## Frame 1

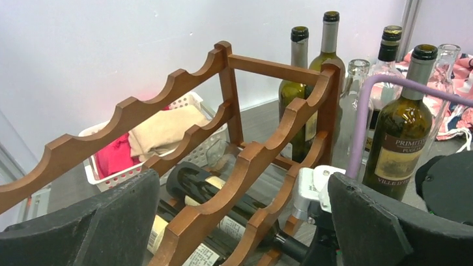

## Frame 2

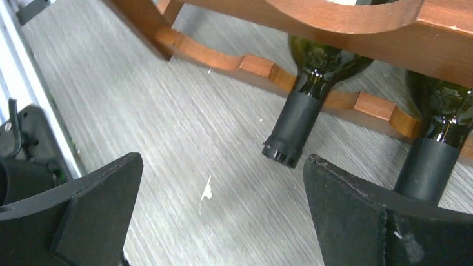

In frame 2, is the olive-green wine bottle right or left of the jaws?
right
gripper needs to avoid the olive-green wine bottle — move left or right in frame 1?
left
